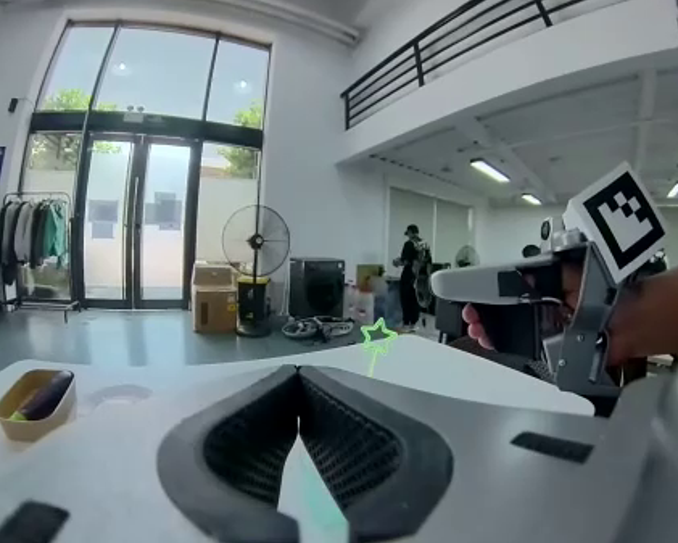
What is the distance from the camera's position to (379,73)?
3.113 metres

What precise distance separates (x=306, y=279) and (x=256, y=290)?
0.671 metres

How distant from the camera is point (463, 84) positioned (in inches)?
75.59

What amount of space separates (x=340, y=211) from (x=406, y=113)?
188.7cm

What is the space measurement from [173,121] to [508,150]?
4.936 m

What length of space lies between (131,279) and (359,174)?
13.198ft

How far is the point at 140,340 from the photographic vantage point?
1.981m

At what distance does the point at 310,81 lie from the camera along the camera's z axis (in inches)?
133.58

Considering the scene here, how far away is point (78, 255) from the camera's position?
208.8 centimetres

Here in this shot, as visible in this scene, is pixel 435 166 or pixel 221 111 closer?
pixel 221 111

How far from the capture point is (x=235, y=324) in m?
2.700

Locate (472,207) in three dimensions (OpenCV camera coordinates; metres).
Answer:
(3.604, -1.639, 6.119)

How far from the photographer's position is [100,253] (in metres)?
2.296

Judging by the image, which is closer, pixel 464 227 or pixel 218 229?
pixel 218 229

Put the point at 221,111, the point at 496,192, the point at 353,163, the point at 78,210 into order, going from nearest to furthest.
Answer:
the point at 78,210, the point at 221,111, the point at 353,163, the point at 496,192

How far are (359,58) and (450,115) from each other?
2569 millimetres

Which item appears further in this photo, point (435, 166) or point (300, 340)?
point (435, 166)

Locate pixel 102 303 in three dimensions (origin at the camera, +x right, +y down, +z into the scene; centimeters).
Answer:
(-315.4, 52.7, 237.3)

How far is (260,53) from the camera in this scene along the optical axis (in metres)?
3.083

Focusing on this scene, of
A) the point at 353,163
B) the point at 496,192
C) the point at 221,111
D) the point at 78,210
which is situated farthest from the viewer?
the point at 496,192

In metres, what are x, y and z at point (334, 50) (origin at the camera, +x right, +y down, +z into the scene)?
(0.071, -4.092, 3.526)

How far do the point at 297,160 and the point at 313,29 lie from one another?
256.8 centimetres

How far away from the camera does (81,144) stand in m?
1.832
